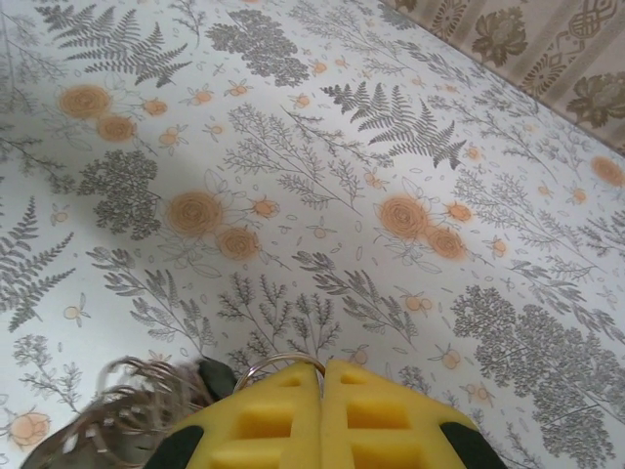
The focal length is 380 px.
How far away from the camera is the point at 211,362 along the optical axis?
24.2 centimetres

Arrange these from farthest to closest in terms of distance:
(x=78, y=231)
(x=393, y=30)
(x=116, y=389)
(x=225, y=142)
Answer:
1. (x=393, y=30)
2. (x=225, y=142)
3. (x=78, y=231)
4. (x=116, y=389)

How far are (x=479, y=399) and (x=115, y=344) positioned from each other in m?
0.245

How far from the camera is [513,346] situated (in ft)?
0.948

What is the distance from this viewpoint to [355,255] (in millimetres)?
302

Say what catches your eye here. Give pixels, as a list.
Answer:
- blurred chain (127, 410)
- small metal ring (262, 368)

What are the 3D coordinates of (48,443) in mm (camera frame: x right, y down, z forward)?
(-143, 112, 203)

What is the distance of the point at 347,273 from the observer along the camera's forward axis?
0.292 meters

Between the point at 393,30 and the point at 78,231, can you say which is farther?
the point at 393,30

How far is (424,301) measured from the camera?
0.962 ft

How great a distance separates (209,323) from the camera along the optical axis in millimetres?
254

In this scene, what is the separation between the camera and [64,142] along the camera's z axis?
0.301 metres

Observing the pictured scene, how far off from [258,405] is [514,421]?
0.853ft

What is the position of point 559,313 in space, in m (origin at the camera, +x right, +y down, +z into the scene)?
(0.202, 0.065, 0.313)

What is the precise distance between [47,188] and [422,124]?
34.0cm

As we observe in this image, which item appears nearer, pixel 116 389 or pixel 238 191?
pixel 116 389

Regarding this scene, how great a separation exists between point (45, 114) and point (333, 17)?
1.088 feet

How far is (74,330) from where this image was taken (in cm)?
23.5
